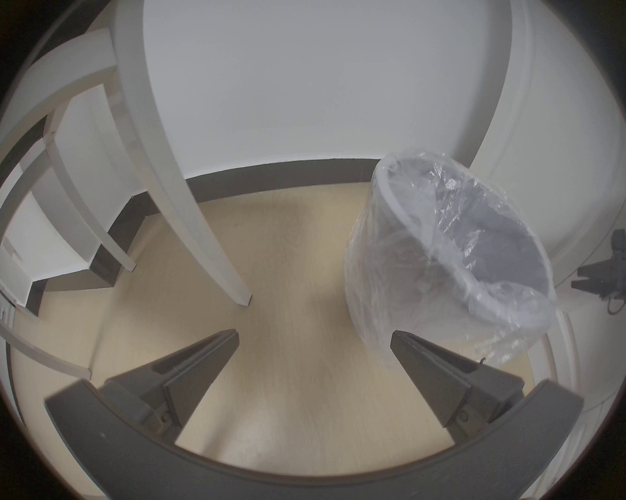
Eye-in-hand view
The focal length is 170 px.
### Looking at this photo, what's the depth of point x=209, y=216? No need to be exact. Don't use digits.
Forty-five centimetres.

### Point x=267, y=257 and point x=240, y=164: which one is nearer to the camera?
Point x=267, y=257.

### depth from camera for point x=331, y=315
No need to be exact. Don't use digits.
Thirty centimetres.

### Could you estimate how far point x=273, y=316 is from the camera? No need to be exact. Don't use digits.
Twenty-nine centimetres.

### From the camera, how far is point x=382, y=388? No need to be exact. Don't use digits.
Twenty-two centimetres.

### Give me the range from the camera to point x=222, y=261. No need to be exact. Don't use digits.
Twenty-one centimetres.

### what is distance between point x=382, y=388 and point x=209, y=216
No need to be exact. Don't use digits.
Fifty-nine centimetres.

### How far is point x=222, y=261 away from point x=331, y=315? No need to be exact. Don't use digits.
Twenty-one centimetres.

